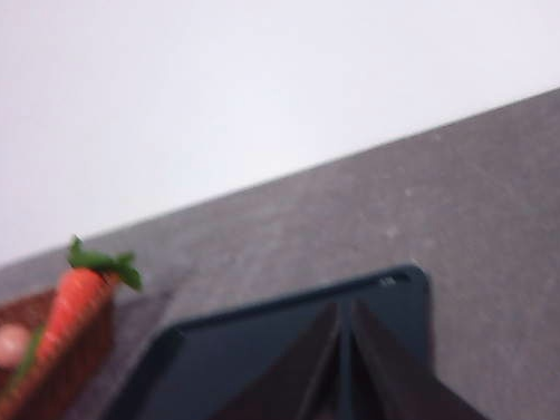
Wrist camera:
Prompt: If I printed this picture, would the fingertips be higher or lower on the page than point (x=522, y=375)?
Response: higher

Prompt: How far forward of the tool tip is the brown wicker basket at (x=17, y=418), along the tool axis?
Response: 185 millimetres

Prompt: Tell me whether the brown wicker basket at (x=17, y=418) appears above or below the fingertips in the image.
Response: below

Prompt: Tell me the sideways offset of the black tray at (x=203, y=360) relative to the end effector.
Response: left 117 millimetres

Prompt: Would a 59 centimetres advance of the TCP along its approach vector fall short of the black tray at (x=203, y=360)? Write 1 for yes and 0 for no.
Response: 0

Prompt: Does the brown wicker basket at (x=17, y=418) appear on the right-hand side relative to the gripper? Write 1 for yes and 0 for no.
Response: 0

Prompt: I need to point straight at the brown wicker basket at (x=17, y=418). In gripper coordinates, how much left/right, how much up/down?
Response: left 243 millimetres / down 219 millimetres

